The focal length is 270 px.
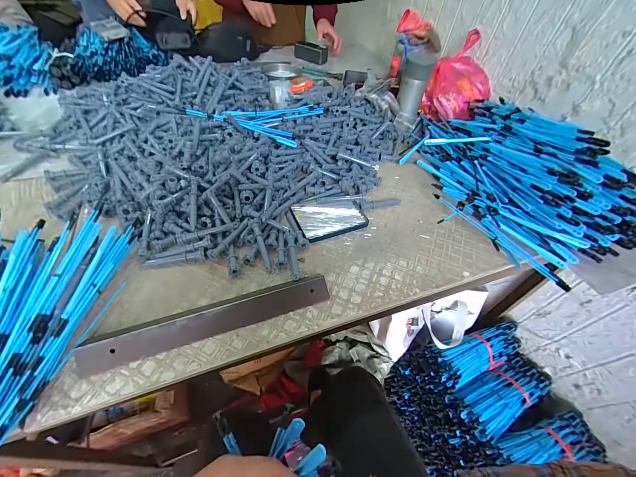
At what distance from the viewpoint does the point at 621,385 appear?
0.603 metres

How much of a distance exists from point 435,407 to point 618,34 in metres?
0.900

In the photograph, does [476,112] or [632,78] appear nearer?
[632,78]

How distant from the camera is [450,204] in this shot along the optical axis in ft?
1.737

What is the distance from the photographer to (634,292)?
52.9 centimetres

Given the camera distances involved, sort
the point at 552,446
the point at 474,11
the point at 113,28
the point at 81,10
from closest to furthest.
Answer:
the point at 552,446
the point at 474,11
the point at 113,28
the point at 81,10

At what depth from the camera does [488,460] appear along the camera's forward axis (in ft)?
2.008

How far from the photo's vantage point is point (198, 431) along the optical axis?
91.1cm

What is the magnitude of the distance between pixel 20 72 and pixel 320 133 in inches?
32.70

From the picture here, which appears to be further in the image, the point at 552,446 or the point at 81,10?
the point at 81,10

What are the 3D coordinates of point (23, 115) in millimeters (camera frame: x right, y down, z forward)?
(-720, -300, 669)

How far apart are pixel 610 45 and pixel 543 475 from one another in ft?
2.352

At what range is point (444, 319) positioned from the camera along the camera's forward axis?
820 millimetres

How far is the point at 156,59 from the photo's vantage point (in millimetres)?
840

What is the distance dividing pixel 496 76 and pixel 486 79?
2.2cm

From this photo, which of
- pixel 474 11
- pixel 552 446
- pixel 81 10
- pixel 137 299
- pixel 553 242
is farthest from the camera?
pixel 81 10

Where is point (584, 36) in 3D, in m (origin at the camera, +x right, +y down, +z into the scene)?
(0.524, -0.398, 0.538)

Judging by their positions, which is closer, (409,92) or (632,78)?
(632,78)

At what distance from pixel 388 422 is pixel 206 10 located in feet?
6.129

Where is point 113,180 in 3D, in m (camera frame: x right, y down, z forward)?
(-0.379, -0.108, 0.507)

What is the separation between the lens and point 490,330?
30.57 inches

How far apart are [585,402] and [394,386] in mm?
486

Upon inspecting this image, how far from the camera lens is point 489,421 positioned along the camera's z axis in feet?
2.055
